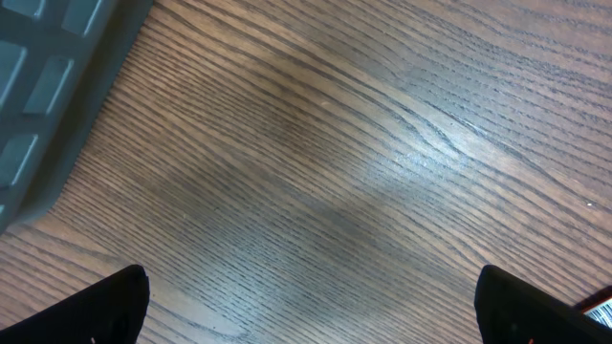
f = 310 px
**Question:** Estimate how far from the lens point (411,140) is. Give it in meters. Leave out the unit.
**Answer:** 0.164

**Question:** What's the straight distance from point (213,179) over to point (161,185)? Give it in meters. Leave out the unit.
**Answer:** 0.032

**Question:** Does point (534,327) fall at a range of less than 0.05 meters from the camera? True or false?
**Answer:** false

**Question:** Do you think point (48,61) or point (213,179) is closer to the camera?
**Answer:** point (48,61)

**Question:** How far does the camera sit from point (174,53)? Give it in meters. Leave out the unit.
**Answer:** 0.170

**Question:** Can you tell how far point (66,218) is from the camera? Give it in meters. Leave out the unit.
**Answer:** 0.189

